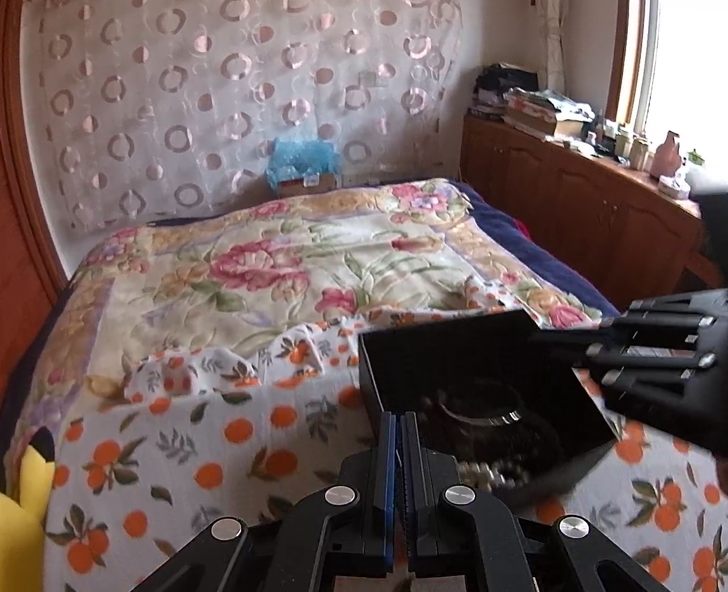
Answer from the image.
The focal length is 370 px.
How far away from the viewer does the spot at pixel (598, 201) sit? 1249 millimeters
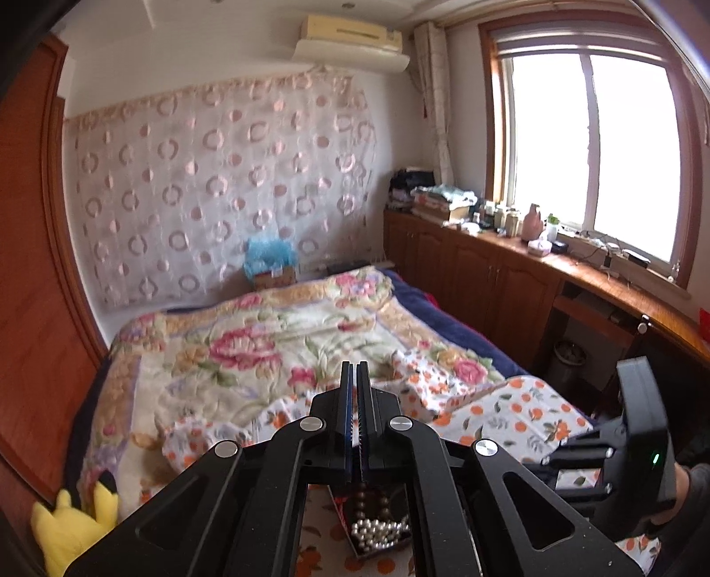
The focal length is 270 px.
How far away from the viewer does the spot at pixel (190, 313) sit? 1161 millimeters
